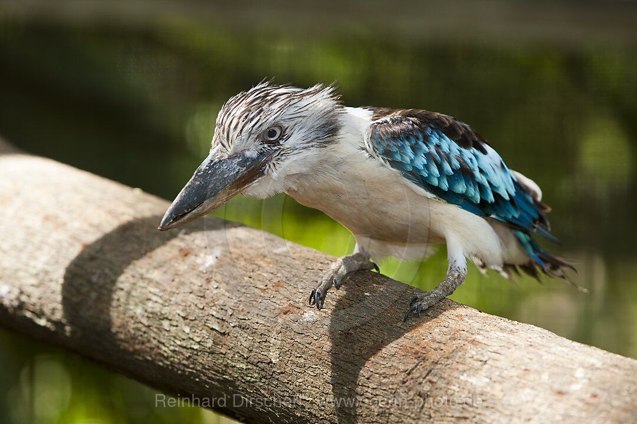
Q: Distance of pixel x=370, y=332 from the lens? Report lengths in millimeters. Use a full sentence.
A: The distance from the camera to pixel x=370, y=332 comes out to 519 mm.
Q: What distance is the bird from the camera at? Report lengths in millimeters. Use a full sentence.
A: Looking through the camera, the bird is about 536 mm away.
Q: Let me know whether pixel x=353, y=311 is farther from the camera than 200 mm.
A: yes
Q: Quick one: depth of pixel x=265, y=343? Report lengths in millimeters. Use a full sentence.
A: The distance between the lens and pixel x=265, y=343 is 542 mm.
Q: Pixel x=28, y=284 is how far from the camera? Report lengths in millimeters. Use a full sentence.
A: Pixel x=28, y=284 appears at a camera distance of 665 mm.
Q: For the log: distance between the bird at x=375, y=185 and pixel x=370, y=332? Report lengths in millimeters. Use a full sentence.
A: The straight-line distance between the bird at x=375, y=185 and pixel x=370, y=332 is 103 mm.
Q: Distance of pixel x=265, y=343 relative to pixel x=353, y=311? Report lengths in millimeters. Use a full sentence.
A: Pixel x=265, y=343 lies at a distance from pixel x=353, y=311 of about 67 mm.
